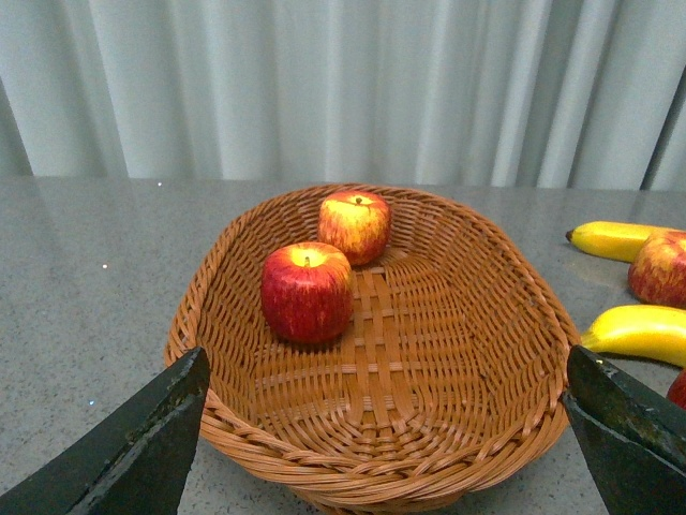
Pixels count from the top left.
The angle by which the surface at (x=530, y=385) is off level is 64°.
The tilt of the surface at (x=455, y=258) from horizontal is 64°.
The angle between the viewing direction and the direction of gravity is 61°.
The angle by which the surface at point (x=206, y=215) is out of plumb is 90°.
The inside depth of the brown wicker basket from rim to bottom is 6.0 centimetres.
